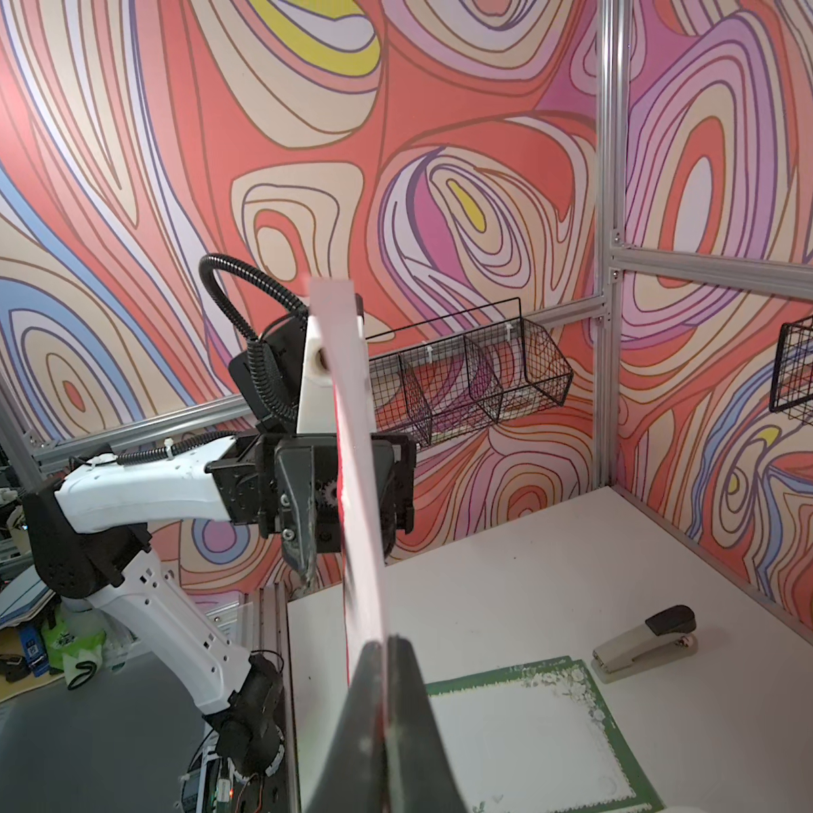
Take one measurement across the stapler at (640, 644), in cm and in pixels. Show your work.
Physical size ≈ 15.3 cm
Edges: (592, 662), (696, 625)
Apparent size = sqrt((696 - 592)^2 + (662 - 625)^2) = 110 px
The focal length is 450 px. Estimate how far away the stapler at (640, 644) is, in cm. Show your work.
Depth = focal length * physical size / apparent size = 450 * 15.3 / 110 = 62.6 cm
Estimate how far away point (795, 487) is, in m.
0.647
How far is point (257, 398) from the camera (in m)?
0.371
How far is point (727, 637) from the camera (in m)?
0.656
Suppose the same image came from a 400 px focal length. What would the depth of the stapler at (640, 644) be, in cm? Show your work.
Depth = focal length * physical size / apparent size = 400 * 15.3 / 110 = 55.6 cm
